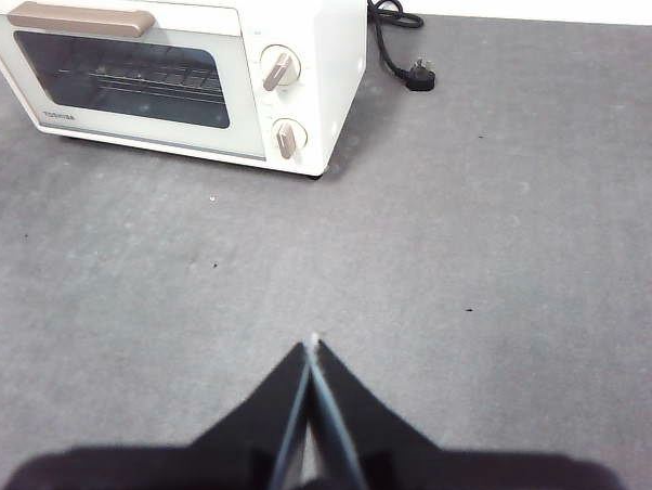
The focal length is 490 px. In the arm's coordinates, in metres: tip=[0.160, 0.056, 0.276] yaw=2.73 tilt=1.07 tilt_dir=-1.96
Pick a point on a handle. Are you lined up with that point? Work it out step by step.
Handle: pixel (104, 22)
Where the gripper would land, going straight down: below the picture
Gap right in the picture ≈ -0.178 m
Gap up in the picture ≈ 0.351 m
Picture right, in the arm's axes = (cos(yaw), sin(yaw)) = (cos(2.73), sin(2.73)) = (-0.916, 0.400)
Picture up, in the arm's axes = (-sin(yaw), cos(yaw)) = (-0.400, -0.916)
Move = gap right × picture right + gap up × picture up = -0.178 × (-0.916, 0.400) + 0.351 × (-0.400, -0.916) = (0.023, -0.393) m
Target = tip + move = (0.160, 0.056) + (0.023, -0.393) = (0.183, -0.337) m
Distance to move = √(0.023² + (-0.393)²) = 0.394 m
Lined up (within 0.02 m)? 0.394 ≥ 0.02, so no
